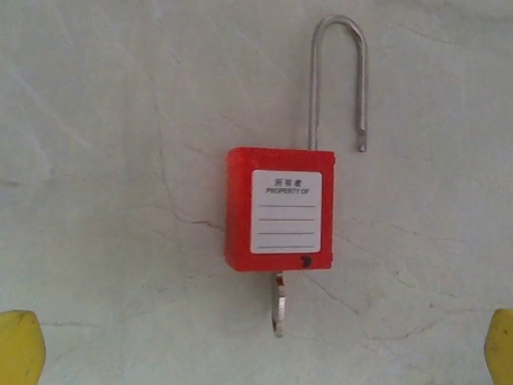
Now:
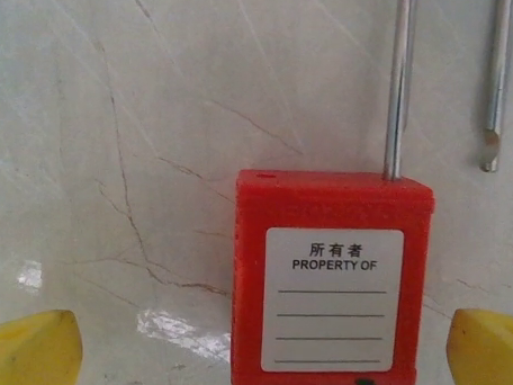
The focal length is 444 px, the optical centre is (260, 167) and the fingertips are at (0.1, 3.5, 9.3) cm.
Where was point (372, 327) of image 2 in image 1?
[308, 226]
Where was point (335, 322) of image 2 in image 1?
[289, 224]
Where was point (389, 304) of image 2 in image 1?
[316, 213]
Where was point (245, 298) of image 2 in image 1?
[241, 210]
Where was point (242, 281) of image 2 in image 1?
[239, 200]
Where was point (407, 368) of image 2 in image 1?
[328, 251]
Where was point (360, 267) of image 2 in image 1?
[301, 192]
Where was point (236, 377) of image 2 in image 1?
[236, 258]
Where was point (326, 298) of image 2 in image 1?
[284, 210]
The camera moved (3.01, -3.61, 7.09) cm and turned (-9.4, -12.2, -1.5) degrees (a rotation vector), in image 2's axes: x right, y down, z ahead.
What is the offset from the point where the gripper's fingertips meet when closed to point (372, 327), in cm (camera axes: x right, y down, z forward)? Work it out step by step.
Same point in image 1: (308, 226)
Lens distortion: small
With the camera's turn undone = (308, 226) rotated by (9.4, 12.2, 1.5) degrees = (406, 156)
Disparity in y = 156 - 327 = -171 px
Pixels from centre = 156 - 167 = -11 px
Depth = (focal length * move down - pixels from centre * move ahead) / disparity = (444 * (-3.61) - (-11) * 7.09) / (-171) = (-1602.84 - (-77.99)) / (-171) = -1524.85 / (-171) = 8.9 cm
Right of the camera = (x - centre x) * depth / focal length = (372 - 260) * 8.9 / 444 = 2.2 cm
Down from the camera = (y - centre y) * depth / focal length = (327 - 167) * 8.9 / 444 = 3.2 cm
From the fingertips = (right, down, depth) - fingertips = (2.2, 3.2, 8.9) - (0.1, 3.5, 9.3) = (2.1, -0.3, -0.4) cm
If I closed now, would that point be between the fingertips? maybe
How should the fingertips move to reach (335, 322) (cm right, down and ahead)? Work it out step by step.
Same point in image 1: (289, 224)
Lens distortion: small
With the camera's turn undone = (289, 224) rotated by (9.4, 12.2, 1.5) degrees = (386, 153)
Disparity in y = 153 - 322 = -169 px
Pixels from centre = 153 - 167 = -14 px
Depth = (focal length * move down - pixels from centre * move ahead) / disparity = (444 * (-3.61) - (-14) * 7.09) / (-169) = (-1602.84 - (-99.26)) / (-169) = -1503.58 / (-169) = 8.9 cm
Right of the camera = (x - centre x) * depth / focal length = (335 - 260) * 8.9 / 444 = 1.5 cm
Down from the camera = (y - centre y) * depth / focal length = (322 - 167) * 8.9 / 444 = 3.1 cm
From the fingertips = (right, down, depth) - fingertips = (1.5, 3.1, 8.9) - (0.1, 3.5, 9.3) = (1.4, -0.4, -0.4) cm
If I closed now, would that point be between the fingertips? yes
